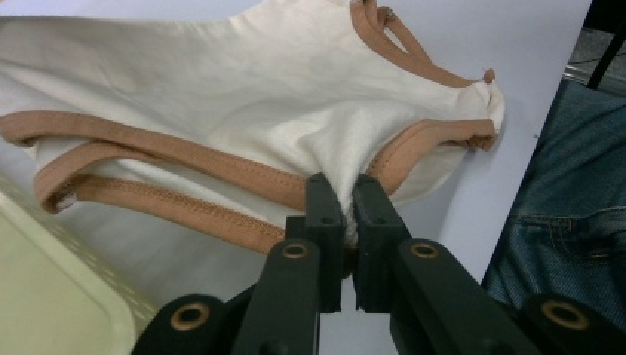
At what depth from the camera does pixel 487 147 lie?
20.2 cm

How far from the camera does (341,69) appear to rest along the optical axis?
0.235 meters

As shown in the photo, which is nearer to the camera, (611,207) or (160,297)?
(160,297)

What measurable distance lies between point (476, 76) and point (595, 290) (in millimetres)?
162

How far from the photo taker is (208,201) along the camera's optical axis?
0.128 metres

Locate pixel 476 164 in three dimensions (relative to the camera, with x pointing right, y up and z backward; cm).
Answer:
(10.5, 0.9, -20.5)

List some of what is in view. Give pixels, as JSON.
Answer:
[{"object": "garment", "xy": [221, 94]}]

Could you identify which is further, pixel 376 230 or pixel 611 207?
pixel 611 207

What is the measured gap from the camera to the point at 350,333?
0.159m

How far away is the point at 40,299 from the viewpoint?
0.175 m

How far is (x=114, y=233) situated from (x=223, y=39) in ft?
0.512

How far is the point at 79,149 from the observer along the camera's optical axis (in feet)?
0.428

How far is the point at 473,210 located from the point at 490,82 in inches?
3.64

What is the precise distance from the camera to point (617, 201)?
0.695 ft

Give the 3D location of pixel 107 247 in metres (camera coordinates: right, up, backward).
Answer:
(-0.123, -0.042, -0.191)

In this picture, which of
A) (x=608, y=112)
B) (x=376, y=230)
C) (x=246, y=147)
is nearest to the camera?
(x=376, y=230)

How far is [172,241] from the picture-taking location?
191 millimetres

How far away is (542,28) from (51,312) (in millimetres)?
396
